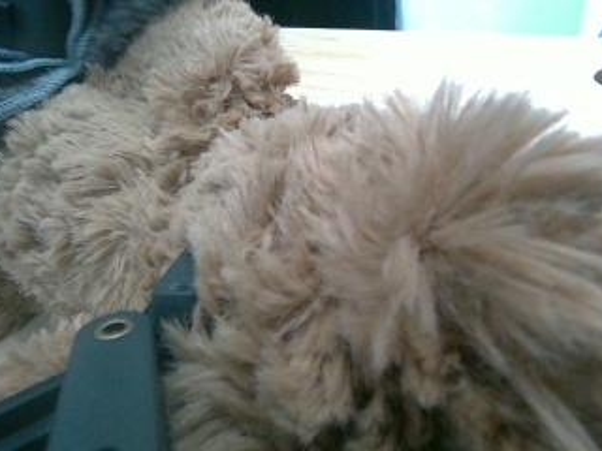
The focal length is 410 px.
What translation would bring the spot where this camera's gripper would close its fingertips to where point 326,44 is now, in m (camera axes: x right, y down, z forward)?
(0.016, -0.235, 0.395)

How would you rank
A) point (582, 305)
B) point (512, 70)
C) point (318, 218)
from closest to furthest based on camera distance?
point (582, 305) → point (318, 218) → point (512, 70)

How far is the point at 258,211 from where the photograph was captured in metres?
0.08

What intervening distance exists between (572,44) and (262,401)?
444mm

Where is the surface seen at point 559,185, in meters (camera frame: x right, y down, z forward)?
(0.041, -0.006, 0.062)

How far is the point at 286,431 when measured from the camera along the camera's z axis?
0.207ft

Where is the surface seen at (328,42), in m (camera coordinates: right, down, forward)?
(0.035, -0.230, 0.510)

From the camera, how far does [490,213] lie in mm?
65

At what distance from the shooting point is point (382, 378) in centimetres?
6.1

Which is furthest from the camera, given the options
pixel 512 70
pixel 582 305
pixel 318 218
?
pixel 512 70

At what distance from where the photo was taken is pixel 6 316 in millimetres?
216

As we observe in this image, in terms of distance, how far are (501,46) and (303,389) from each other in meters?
0.44

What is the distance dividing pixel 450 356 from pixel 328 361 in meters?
0.02

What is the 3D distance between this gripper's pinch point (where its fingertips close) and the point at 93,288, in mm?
77

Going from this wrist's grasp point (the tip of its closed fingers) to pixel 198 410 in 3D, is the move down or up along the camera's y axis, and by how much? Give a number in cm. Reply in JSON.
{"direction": "down", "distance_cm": 2.2}

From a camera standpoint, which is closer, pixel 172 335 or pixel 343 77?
pixel 172 335

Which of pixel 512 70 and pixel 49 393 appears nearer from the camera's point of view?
pixel 49 393

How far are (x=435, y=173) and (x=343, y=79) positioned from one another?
362mm

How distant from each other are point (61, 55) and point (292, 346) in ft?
0.56

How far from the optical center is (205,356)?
7.1 centimetres

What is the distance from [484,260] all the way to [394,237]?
1.5cm

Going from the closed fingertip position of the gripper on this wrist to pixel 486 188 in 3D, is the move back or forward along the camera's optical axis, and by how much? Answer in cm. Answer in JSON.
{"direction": "back", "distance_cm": 4.5}

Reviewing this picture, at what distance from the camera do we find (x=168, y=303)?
0.262 ft

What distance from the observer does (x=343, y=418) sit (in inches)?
2.38

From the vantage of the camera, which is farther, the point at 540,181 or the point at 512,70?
the point at 512,70

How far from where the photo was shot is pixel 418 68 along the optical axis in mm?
391

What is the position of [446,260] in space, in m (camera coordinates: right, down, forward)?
(0.023, 0.006, 0.064)
